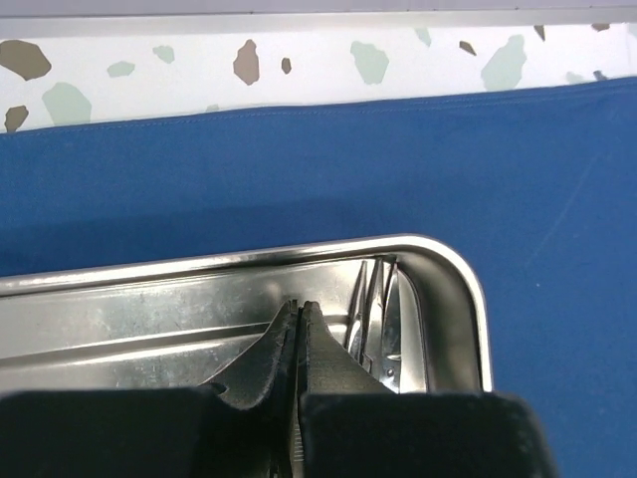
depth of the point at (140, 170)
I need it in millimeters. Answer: About 162 millimeters.
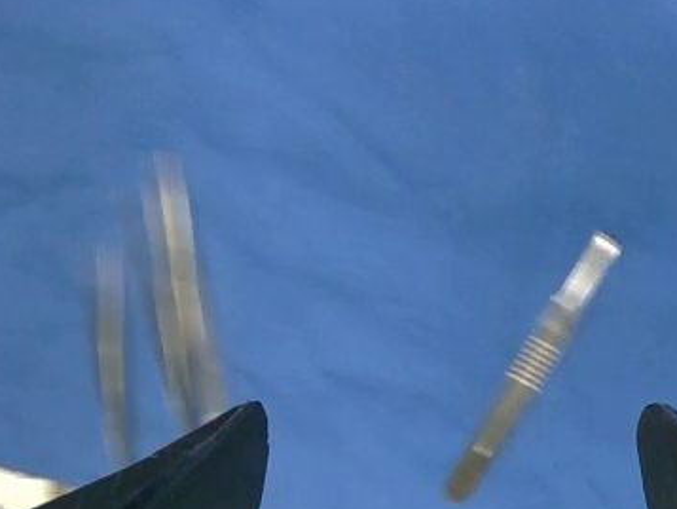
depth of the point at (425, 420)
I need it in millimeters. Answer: About 298 millimeters.
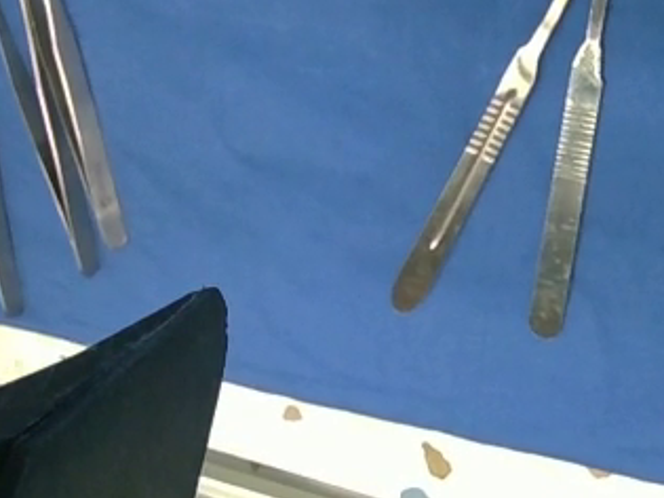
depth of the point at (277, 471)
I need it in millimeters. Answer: About 377 millimeters.
